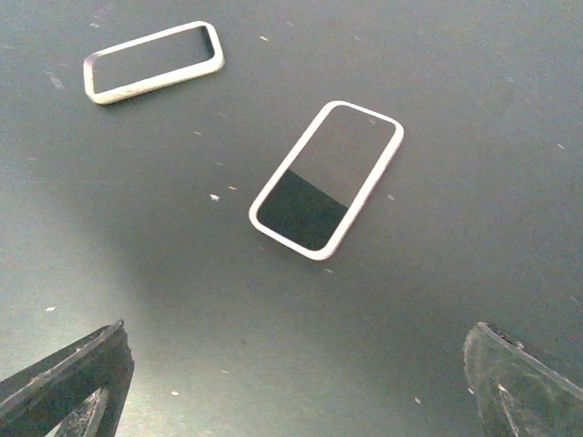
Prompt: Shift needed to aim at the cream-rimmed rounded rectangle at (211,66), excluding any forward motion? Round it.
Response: Move the gripper 9cm to the left and 5cm up.

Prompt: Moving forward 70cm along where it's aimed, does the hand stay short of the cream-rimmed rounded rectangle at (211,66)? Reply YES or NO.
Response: NO

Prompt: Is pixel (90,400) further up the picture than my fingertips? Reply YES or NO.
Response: NO.

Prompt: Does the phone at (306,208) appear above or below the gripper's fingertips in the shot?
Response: In the shot, the phone at (306,208) is above the gripper's fingertips.

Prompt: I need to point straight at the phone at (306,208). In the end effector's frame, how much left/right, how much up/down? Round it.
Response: To line the gripper up with the phone at (306,208) in its own frame, it should move 1cm to the right and 5cm down.

